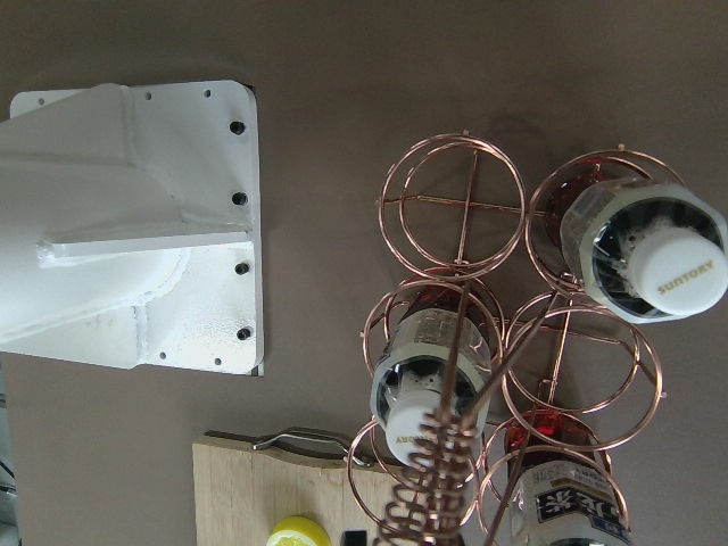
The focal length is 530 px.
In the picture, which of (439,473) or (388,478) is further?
(388,478)

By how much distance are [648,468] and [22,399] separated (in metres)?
0.634

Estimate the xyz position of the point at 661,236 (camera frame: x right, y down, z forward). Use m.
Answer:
(0.132, -0.018, 0.235)

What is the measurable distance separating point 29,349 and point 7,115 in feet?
0.868

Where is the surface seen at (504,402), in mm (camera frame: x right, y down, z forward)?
(116, 104, 439)

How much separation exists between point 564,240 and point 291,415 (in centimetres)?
29.6

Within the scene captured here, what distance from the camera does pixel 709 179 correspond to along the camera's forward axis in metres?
0.373

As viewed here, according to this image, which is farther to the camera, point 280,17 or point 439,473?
point 280,17

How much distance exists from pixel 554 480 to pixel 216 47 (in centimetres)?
43.2

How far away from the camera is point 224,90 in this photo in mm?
449

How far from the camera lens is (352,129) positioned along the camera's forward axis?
437 mm

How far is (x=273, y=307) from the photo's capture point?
48.5 cm

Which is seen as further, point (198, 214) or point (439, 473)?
point (198, 214)

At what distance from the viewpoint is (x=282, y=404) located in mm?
499

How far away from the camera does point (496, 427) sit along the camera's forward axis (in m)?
0.442

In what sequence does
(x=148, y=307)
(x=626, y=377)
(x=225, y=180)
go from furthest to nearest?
(x=148, y=307) → (x=225, y=180) → (x=626, y=377)

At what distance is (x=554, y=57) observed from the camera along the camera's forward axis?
387 millimetres

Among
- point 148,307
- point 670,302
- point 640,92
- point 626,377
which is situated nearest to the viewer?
point 670,302

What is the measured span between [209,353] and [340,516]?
0.633 feet

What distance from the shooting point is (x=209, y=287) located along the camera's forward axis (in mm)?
487

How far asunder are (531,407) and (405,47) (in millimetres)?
305

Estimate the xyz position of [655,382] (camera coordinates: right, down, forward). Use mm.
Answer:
(223, 82, 404)

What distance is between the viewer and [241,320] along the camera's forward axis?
48.4 cm
